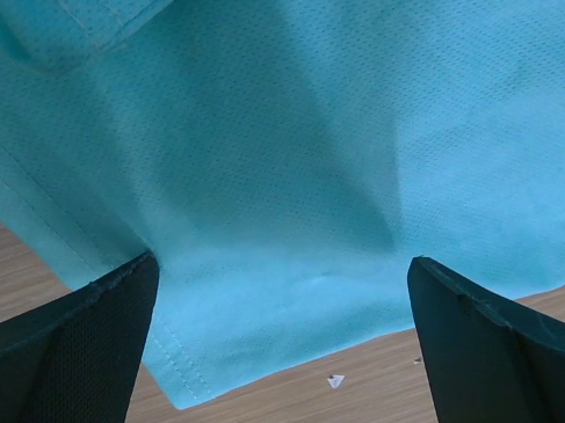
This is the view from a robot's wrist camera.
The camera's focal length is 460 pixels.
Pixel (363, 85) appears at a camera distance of one hundred nineteen millimetres.
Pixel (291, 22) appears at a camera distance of one hundred four millimetres.
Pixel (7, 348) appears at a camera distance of seventy-five millimetres.
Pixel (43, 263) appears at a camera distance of one hundred forty-three millimetres.
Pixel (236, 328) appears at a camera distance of one hundred eighty-seven millimetres.
